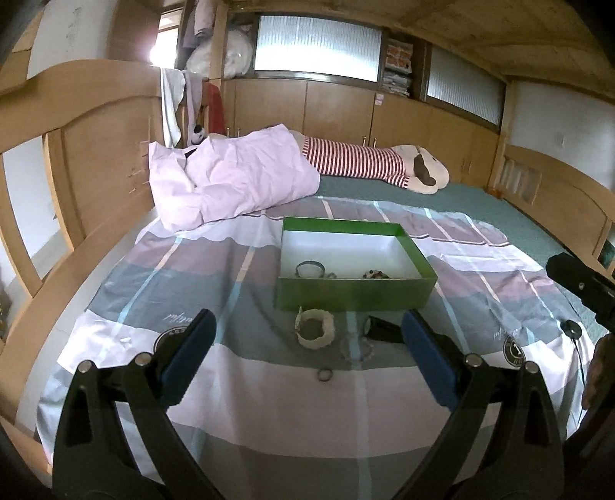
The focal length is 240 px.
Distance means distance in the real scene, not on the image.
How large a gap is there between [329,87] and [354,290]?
114.3cm

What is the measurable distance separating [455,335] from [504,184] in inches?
62.85

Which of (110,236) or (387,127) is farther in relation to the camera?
(387,127)

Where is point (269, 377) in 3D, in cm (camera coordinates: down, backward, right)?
(17.3, -26.9, -4.9)

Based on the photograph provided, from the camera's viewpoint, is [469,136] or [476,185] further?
[476,185]

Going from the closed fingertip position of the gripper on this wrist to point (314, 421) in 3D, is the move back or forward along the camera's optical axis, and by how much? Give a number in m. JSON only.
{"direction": "forward", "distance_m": 0.091}

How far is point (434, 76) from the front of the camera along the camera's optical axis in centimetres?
102.7

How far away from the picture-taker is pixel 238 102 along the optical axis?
1.06m

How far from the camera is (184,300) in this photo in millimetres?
362

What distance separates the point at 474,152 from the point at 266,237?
61.76 inches

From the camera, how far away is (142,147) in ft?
1.60

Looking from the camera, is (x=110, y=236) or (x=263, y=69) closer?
(x=110, y=236)

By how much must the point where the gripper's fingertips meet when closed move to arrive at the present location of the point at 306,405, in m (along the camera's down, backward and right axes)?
(0.162, -0.110, -0.002)

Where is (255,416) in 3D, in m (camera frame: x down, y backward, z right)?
(0.202, -0.218, -0.061)

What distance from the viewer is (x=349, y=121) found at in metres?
1.16

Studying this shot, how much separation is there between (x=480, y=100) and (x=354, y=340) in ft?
5.84

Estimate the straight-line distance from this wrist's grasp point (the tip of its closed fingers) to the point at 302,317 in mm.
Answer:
233

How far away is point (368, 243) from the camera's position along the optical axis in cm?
54.3

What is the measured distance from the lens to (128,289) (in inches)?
13.85

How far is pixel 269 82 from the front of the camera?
1.02m

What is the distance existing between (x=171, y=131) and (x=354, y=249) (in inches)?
25.96

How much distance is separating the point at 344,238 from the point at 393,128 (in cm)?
100.4

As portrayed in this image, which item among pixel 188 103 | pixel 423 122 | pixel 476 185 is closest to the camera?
pixel 188 103

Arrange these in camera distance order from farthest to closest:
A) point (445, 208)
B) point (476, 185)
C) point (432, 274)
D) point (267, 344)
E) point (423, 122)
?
point (476, 185), point (423, 122), point (445, 208), point (432, 274), point (267, 344)

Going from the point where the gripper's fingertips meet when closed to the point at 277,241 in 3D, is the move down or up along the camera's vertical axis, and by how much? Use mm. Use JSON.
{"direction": "up", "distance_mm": 42}

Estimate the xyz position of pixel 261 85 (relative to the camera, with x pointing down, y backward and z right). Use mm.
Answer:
(-834, -1027, -240)

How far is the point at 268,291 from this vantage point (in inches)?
16.08
